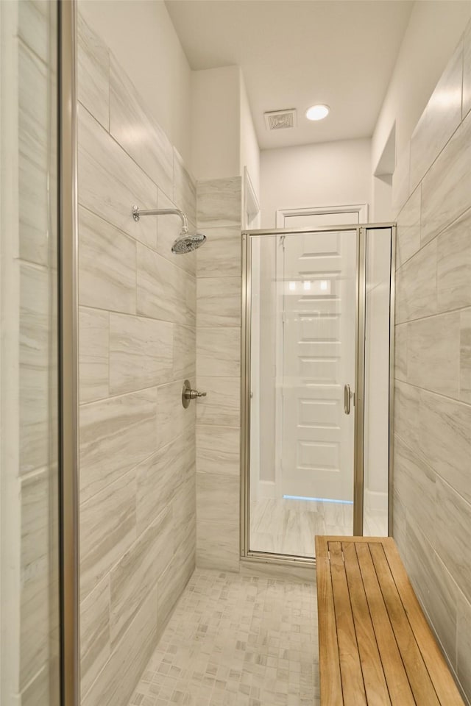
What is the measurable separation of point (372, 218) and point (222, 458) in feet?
6.38

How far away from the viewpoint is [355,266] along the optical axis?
1939 millimetres

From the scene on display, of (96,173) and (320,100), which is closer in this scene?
(96,173)

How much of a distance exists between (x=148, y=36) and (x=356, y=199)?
6.00 feet

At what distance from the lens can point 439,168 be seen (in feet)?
4.11

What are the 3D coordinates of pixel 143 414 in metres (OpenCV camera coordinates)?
(-0.33, 0.22, 1.41)

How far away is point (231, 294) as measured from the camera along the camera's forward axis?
2.04m

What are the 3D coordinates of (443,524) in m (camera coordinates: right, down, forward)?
(0.62, 0.51, 1.17)

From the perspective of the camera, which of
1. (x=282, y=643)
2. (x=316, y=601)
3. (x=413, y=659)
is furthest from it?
(x=316, y=601)

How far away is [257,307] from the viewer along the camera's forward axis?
2.03 metres

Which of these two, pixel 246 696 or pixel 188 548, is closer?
pixel 246 696

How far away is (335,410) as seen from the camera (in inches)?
77.3

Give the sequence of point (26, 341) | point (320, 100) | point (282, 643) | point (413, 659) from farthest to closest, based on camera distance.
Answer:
point (320, 100)
point (282, 643)
point (413, 659)
point (26, 341)

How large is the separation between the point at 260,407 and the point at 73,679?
4.69 feet

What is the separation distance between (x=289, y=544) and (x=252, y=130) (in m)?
2.52

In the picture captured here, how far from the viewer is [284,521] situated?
6.65ft

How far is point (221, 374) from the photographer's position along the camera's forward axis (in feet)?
6.76

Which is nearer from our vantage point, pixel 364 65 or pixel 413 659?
pixel 413 659

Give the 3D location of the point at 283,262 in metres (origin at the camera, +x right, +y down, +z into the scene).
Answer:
(0.25, -0.46, 2.00)

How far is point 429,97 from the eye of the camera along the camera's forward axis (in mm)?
1428

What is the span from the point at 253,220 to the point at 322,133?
77cm

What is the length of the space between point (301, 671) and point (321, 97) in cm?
283

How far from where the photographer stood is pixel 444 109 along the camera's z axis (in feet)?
3.97
